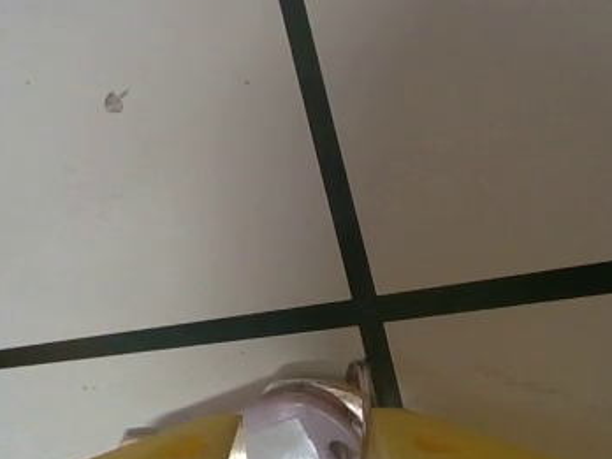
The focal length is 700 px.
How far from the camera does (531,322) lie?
9.2 cm

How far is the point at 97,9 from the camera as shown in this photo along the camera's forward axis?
11.5cm

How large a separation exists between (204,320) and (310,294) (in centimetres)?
2.1

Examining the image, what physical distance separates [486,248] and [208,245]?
0.04m

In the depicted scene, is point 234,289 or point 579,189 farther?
point 234,289

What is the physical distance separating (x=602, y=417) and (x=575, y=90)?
0.04 m

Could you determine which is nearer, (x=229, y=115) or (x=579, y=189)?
(x=579, y=189)

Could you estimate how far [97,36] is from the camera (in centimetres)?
11.6

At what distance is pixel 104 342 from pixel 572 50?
9.2cm

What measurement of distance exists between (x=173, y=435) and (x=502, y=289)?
46 mm

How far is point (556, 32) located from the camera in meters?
0.08

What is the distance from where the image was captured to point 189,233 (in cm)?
11.4

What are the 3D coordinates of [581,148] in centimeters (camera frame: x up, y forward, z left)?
(1.0, 8.5, -3.4)

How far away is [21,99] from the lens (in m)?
0.13

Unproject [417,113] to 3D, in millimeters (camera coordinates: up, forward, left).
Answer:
(16, 94, -15)

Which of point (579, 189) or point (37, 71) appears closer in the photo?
point (579, 189)

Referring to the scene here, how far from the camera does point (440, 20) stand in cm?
9.0

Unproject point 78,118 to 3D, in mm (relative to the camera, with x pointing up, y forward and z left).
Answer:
(20, 121, 40)

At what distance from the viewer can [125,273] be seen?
12.2 centimetres

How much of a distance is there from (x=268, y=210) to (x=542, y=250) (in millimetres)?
40

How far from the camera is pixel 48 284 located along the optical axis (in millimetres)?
131
